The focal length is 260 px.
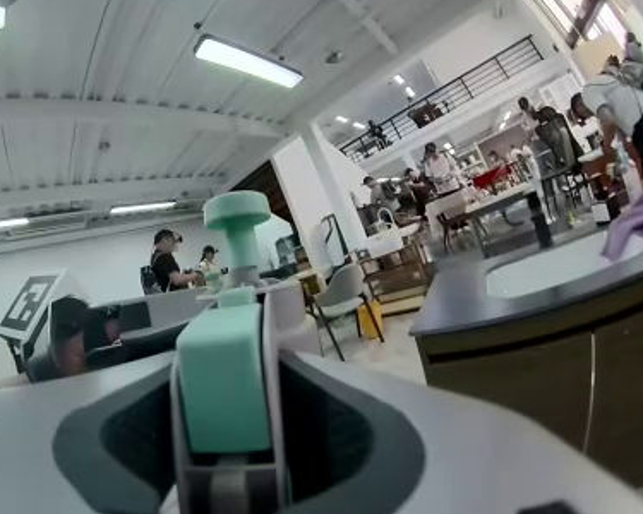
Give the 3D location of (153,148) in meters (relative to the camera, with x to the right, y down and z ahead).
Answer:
(-2.102, -1.405, 2.643)

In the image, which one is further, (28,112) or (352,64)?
(352,64)

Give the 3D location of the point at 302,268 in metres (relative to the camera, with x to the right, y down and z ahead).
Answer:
(-0.316, 0.195, 4.513)

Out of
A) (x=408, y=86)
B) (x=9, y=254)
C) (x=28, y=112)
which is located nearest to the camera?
(x=28, y=112)

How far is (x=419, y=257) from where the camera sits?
284.0cm

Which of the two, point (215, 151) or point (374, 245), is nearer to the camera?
point (374, 245)

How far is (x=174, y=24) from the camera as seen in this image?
1.228m

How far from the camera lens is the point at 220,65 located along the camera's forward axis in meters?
1.917

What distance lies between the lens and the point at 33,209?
7.502ft

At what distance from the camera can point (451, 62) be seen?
5.701 meters

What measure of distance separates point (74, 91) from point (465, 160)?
871.0cm

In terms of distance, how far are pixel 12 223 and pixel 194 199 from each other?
305.8 centimetres

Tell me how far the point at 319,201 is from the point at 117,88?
3629 mm

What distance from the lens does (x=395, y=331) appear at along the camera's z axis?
8.252 feet

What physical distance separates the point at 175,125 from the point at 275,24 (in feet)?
4.786

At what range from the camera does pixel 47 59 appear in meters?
0.797

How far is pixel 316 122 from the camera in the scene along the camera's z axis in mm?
3515

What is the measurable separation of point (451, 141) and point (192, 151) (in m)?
7.177

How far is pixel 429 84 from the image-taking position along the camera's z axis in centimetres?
660.6

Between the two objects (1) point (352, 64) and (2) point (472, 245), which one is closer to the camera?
(1) point (352, 64)

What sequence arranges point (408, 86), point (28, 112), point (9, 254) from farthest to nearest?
point (408, 86), point (9, 254), point (28, 112)

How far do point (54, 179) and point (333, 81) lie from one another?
3962 millimetres

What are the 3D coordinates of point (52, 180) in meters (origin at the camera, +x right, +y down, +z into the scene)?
(-3.332, -0.908, 2.008)
